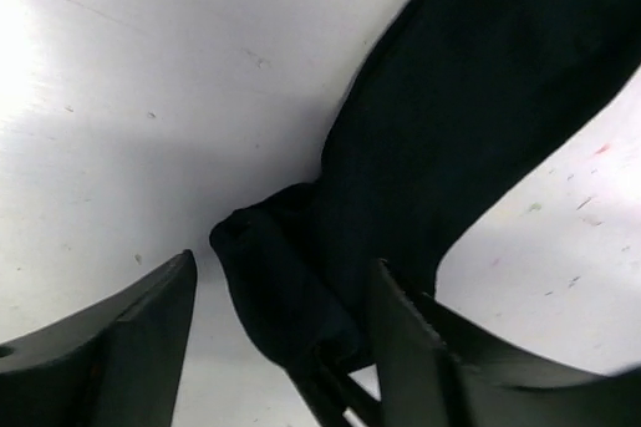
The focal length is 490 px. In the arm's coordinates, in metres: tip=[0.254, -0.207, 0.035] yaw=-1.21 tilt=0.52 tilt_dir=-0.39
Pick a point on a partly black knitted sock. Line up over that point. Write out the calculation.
Partly black knitted sock: at (528, 31)
Where the gripper would land: (263, 236)
Gap right in the picture ≈ 0.099 m
Gap up in the picture ≈ 0.060 m
Picture right, in the arm's axes = (cos(yaw), sin(yaw)) = (cos(-1.21), sin(-1.21)) = (0.353, -0.936)
Picture up, in the arm's axes = (-sin(yaw), cos(yaw)) = (0.936, 0.353)
Move = gap right × picture right + gap up × picture up = 0.099 × (0.353, -0.936) + 0.060 × (0.936, 0.353) = (0.091, -0.071) m
Target = tip + move = (0.254, -0.207) + (0.091, -0.071) = (0.345, -0.278) m
Length of the move = √(0.091² + (-0.071)²) = 0.115 m
Already lined up (within 0.02 m)? 0.115 ≥ 0.02, so no
